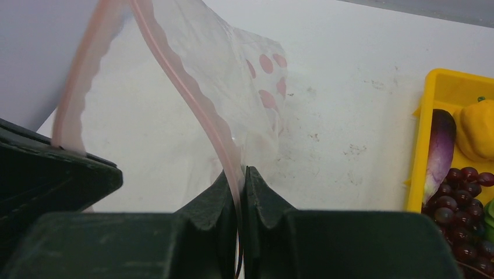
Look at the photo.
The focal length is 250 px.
### Is the width of the slim purple eggplant shorter than 20 mm?
no

### Measured from the camera's view, what's the offset of the yellow pepper at 474,117 from the slim purple eggplant at 443,128 in left/right, up/down and forward/back? In millimetres, please.
right 37 / up 14 / back 9

